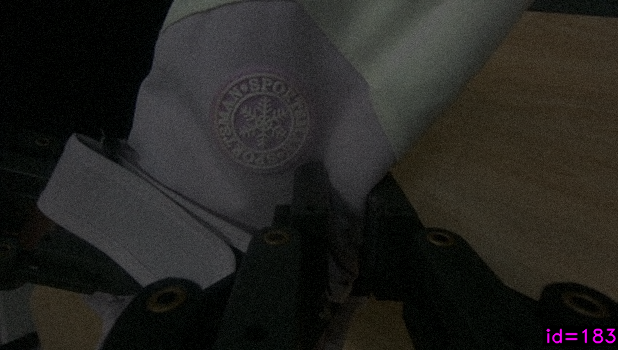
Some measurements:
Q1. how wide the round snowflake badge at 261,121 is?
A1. The true width of the round snowflake badge at 261,121 is 2.8 centimeters.

